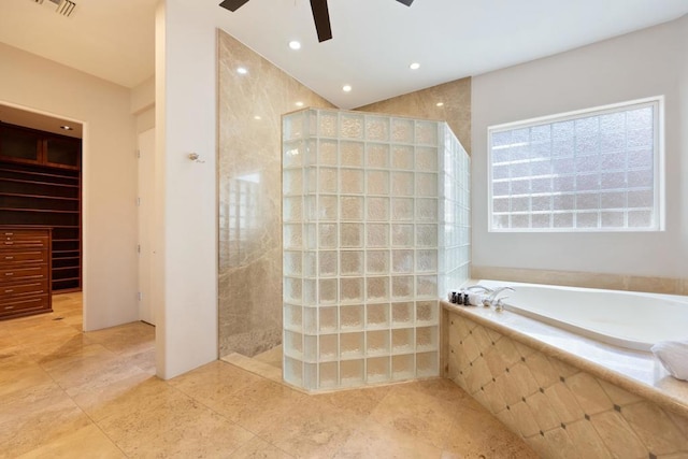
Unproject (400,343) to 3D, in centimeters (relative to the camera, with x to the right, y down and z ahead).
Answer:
(42, 85, 199)

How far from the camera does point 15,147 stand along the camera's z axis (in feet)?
12.6

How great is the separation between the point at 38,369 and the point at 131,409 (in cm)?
119

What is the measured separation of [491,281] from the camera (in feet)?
9.10

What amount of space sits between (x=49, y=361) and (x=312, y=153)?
2791mm

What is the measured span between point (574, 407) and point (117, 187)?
4.47 meters

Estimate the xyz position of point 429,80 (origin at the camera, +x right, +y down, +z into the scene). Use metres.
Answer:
(1.00, -1.76, 3.12)

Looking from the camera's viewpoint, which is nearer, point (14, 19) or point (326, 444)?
point (326, 444)

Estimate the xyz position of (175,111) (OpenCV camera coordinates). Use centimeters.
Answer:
(-130, -91, 205)

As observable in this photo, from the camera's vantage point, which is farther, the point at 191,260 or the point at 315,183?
the point at 191,260

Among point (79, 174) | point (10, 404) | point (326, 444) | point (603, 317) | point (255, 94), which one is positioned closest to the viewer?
point (326, 444)

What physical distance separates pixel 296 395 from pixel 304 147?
168 cm

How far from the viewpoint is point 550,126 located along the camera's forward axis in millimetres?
2736

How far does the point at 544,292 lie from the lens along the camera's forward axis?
232 cm

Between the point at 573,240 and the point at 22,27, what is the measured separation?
5.35m

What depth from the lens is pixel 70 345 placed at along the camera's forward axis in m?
2.54

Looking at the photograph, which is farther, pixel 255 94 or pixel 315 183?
pixel 255 94

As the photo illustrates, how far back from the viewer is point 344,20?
88.0 inches

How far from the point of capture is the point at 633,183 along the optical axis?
2.40 m

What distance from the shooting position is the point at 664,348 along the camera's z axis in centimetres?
103

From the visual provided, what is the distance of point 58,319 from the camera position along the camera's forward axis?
3252mm

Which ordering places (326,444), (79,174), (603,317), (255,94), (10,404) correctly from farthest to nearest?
(79,174), (255,94), (603,317), (10,404), (326,444)

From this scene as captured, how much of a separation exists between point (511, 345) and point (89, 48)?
14.2ft
